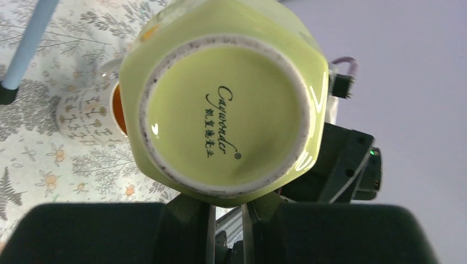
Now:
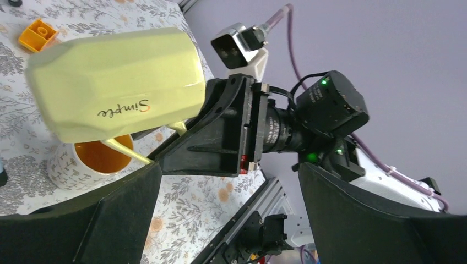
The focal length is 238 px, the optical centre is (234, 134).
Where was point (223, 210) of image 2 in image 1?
hidden
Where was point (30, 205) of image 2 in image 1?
[23, 138]
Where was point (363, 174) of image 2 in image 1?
hidden
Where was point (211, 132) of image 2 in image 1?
hidden
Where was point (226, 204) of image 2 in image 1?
hidden
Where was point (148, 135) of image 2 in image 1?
hidden
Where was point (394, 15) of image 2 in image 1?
[411, 102]
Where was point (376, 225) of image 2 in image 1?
on the gripper
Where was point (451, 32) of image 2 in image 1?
[451, 136]
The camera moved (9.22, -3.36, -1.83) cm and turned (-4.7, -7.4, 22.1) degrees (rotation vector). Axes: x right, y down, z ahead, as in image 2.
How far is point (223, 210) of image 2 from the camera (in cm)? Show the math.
Match in image 1: hidden, so can't triangulate
Depth by eye ≈ 63.9 cm
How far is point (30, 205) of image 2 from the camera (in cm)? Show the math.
Match in image 1: (23, 138)
Lens distortion: small
Corrected for the turn = (23, 138) rotated by (4.7, 7.4, -22.1) degrees = (85, 185)
Shift in x = 85 - 30 = 55 px
Pixels from centre = 85 - 234 = -149 px
Depth = (focal length · move right - pixels from centre · move ahead) / shift = (238 · 9.22 - (-149) · (-1.83)) / 55 = (2194.36 - 272.67) / 55 = 1921.69 / 55 = 34.9 cm
